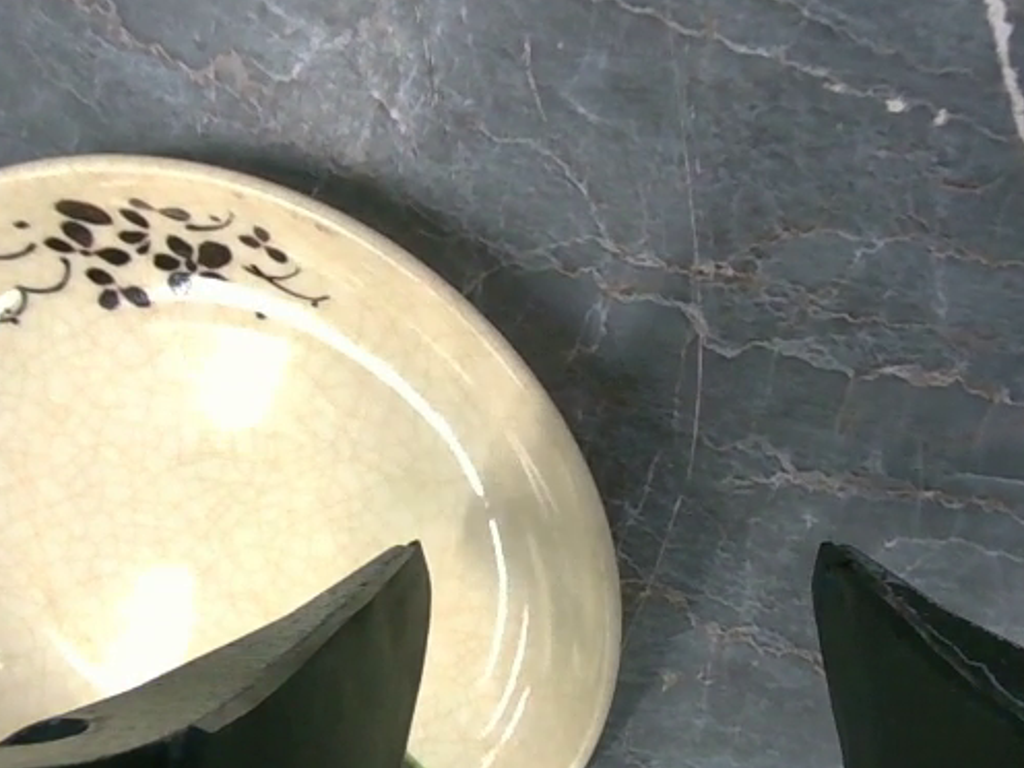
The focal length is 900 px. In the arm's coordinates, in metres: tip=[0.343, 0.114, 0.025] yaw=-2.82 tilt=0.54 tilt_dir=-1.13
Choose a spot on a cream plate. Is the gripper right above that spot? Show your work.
Cream plate: pixel (149, 397)
Spot straight below the gripper: (619, 563)
Error right in the image ~ -0.086 m
Error up in the image ~ 0.022 m
Image right, in the arm's axes = (cos(yaw), sin(yaw)) = (cos(-2.82), sin(-2.82)) = (-0.949, -0.316)
Image up, in the arm's axes = (-sin(yaw), cos(yaw)) = (0.316, -0.949)
Move = error right * image right + error up * image up = -0.086 * (-0.949, -0.316) + 0.022 * (0.316, -0.949) = (0.089, 0.006) m
Target = tip + move = (0.343, 0.114) + (0.089, 0.006) = (0.432, 0.120) m
Length of the move = sqrt(0.089**2 + 0.006**2) = 0.089 m
Lined up (within 0.02 m)? 0.089 >= 0.02, so no
